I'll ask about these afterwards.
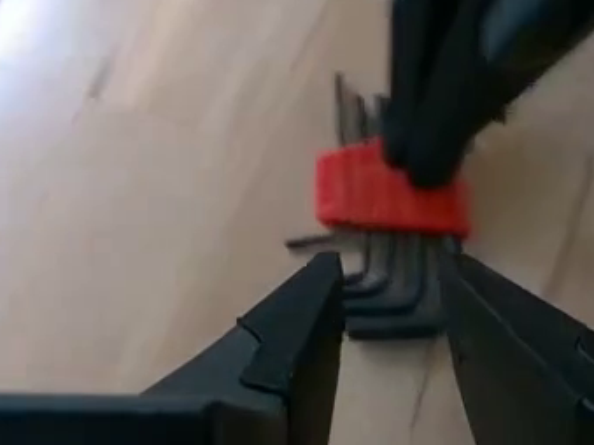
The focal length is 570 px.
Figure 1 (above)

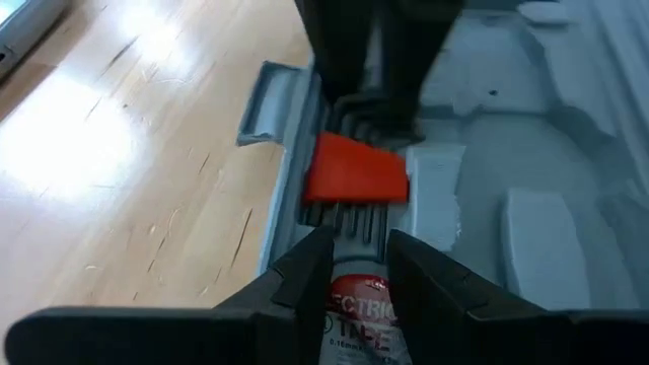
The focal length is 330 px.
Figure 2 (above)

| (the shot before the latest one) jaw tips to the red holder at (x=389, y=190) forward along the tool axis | 2.7 centimeters |
